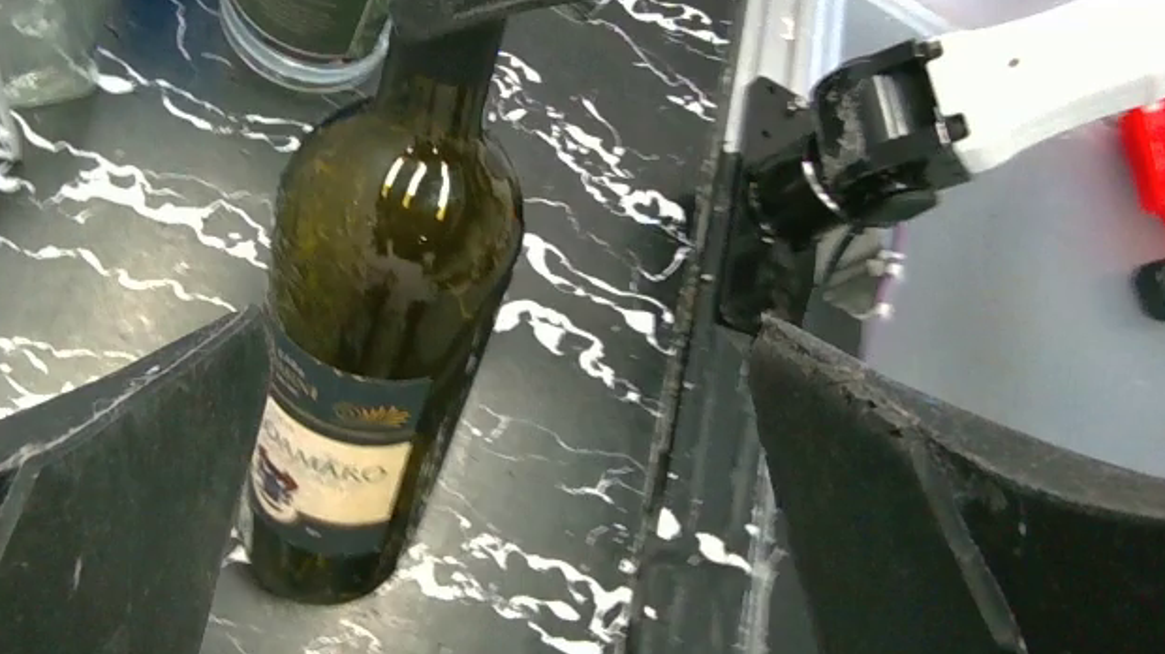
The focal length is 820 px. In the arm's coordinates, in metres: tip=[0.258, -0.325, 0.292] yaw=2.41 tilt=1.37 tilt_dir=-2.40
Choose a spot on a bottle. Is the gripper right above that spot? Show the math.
Bottle: pixel (395, 237)
Going straight down, the gripper lands at: (341, 458)
Error right in the image ≈ -0.008 m (measured in the arm's xy plane; from this camera angle, the point appears right of the landing spot)
Error up in the image ≈ 0.039 m
Image right, in the arm's axes = (cos(yaw), sin(yaw)) = (cos(2.41), sin(2.41)) = (-0.744, 0.668)
Image up, in the arm's axes = (-sin(yaw), cos(yaw)) = (-0.668, -0.744)
Move = error right × image right + error up × image up = -0.008 × (-0.744, 0.668) + 0.039 × (-0.668, -0.744) = (-0.020, -0.034) m
Target = tip + move = (0.258, -0.325) + (-0.020, -0.034) = (0.238, -0.359) m
Length of the move = √((-0.020)² + (-0.034)²) = 0.039 m
Lined up (within 0.02 m)? 0.039 ≥ 0.02, so no
